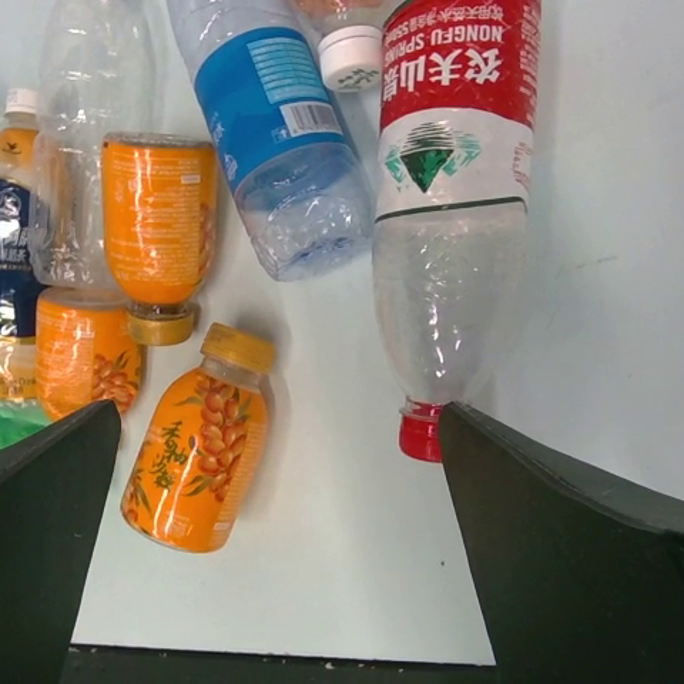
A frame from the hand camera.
<question>In the direction the gripper is pointing, how far off is the orange bottle near (x=200, y=452)?
[A] 1.2 in [B] 2.2 in [C] 3.7 in</question>
<answer>B</answer>
<question>For alignment with the orange bottle near (x=200, y=452), what lateral step should the arm take?
[A] 1.6 in to the right [B] 1.6 in to the left</question>
<answer>B</answer>
<question>Figure out whether the red-and-white label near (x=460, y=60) lies left or right of the hand.
[A] left [B] right</question>
<answer>B</answer>
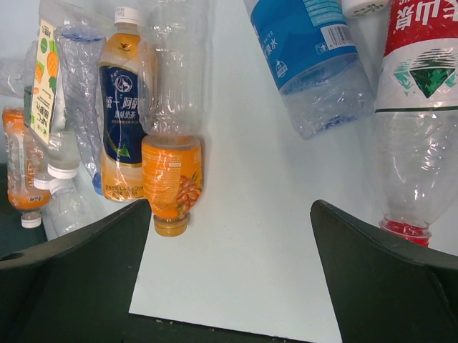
<question>In the direction the gripper is pointing, how far off is the orange bottle near (x=172, y=157)?
[A] 42.0 in [B] 9.2 in [C] 19.7 in [D] 4.3 in</question>
<answer>D</answer>
<question>For alignment with the orange bottle near (x=172, y=157), what lateral step should the arm take?
[A] 2.3 in to the left [B] 2.3 in to the right</question>
<answer>A</answer>
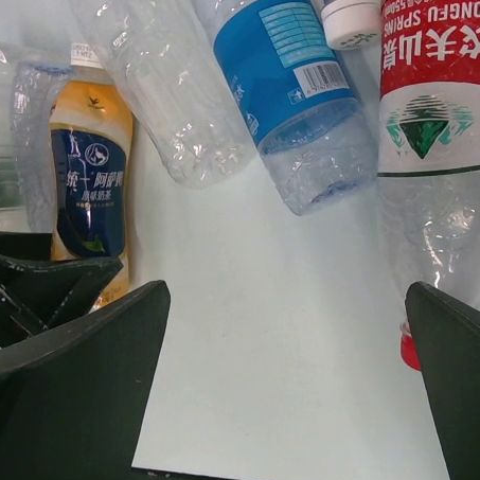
<question>In the direction the gripper is pointing, how far off is the blue-labelled bottle near (x=296, y=99)?
[A] 8.1 in [B] 4.2 in</question>
<answer>B</answer>
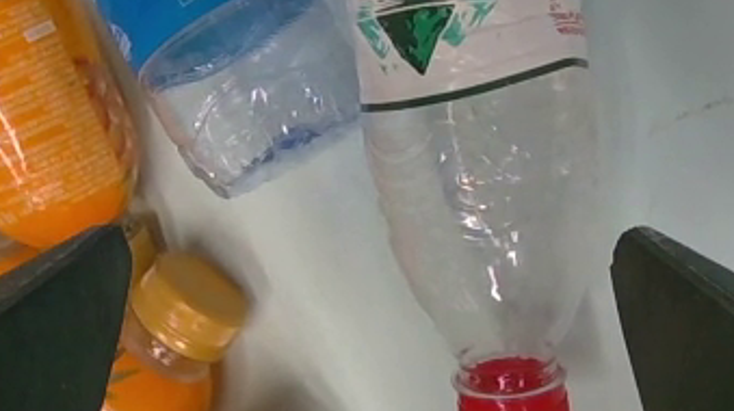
<question>In the direction the gripper is pointing, how far off is the smooth round orange bottle near (x=185, y=319)?
[A] 1.0 in [B] 9.0 in [C] 4.3 in [D] 2.1 in</question>
<answer>D</answer>
